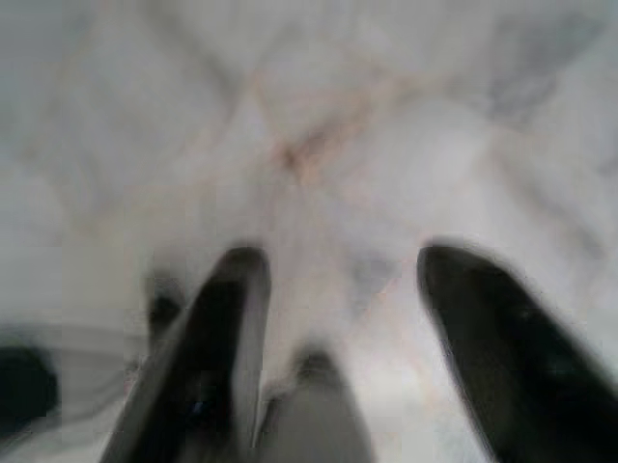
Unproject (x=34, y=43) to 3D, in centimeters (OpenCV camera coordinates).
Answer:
(-60.8, -40.5, 85.3)

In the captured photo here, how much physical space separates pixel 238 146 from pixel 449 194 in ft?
1.195

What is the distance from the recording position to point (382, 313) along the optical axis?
62.8 centimetres

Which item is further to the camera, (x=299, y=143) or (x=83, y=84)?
(x=83, y=84)

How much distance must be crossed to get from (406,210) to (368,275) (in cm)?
12.4

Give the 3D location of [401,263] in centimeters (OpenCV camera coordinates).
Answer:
(14.8, 5.9, 63.6)

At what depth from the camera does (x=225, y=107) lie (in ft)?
2.255

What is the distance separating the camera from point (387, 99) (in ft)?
2.198

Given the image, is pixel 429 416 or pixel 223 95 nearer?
pixel 429 416

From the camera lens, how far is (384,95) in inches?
26.41

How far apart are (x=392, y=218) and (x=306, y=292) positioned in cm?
18.7

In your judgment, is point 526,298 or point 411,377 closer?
point 526,298

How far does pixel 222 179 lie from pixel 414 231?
33.4cm

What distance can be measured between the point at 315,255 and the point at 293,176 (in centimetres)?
13.8

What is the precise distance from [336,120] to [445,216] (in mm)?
244

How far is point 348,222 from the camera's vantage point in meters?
0.645

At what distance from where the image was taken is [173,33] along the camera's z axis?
0.785m

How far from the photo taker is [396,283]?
2.077ft

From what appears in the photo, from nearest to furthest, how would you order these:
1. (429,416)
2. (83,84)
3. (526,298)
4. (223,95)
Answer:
(526,298) < (429,416) < (223,95) < (83,84)

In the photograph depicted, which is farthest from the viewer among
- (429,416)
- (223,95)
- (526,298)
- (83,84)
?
(83,84)

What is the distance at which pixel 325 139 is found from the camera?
66.2 cm

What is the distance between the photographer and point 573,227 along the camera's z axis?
0.647m

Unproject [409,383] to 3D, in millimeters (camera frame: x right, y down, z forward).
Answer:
(158, 247, 616)
